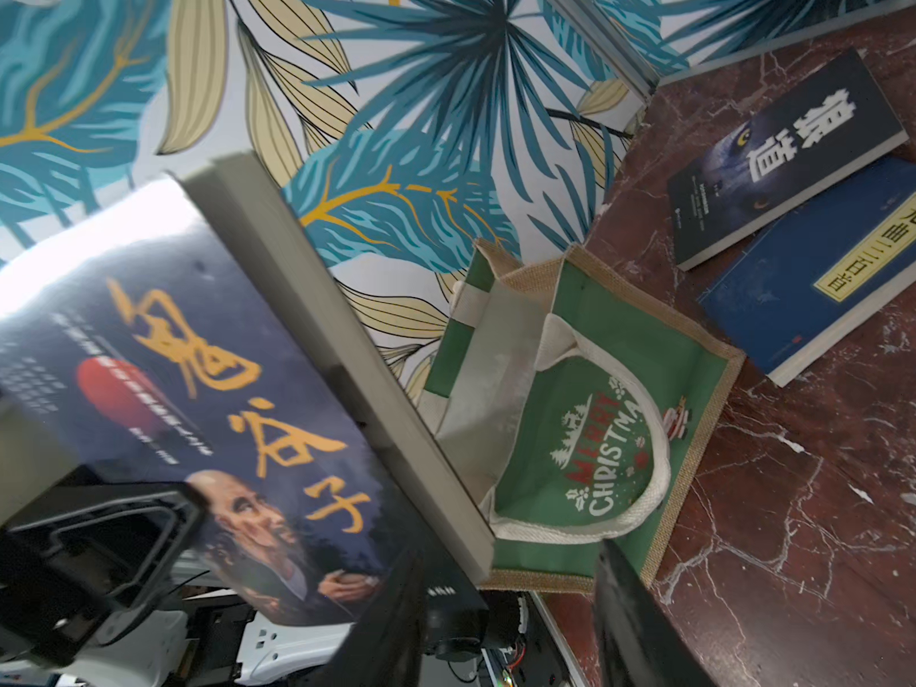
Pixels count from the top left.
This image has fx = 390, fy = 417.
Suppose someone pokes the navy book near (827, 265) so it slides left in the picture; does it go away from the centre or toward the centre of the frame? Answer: toward the centre
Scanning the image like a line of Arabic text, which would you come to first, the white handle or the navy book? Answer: the navy book
